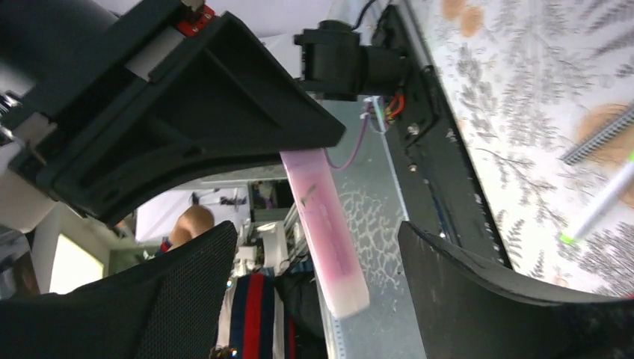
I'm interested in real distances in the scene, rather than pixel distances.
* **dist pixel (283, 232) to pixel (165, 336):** 975 mm.
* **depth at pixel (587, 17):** 227 mm.
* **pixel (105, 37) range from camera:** 115 mm.
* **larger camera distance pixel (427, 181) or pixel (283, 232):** Pixel (283, 232).
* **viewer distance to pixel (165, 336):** 77 mm.
